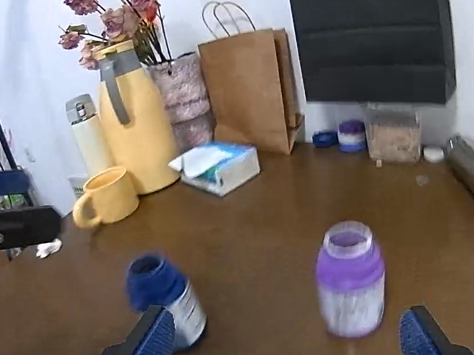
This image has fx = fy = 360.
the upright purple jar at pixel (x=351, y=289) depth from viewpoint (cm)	29
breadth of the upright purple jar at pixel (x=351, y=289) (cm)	6
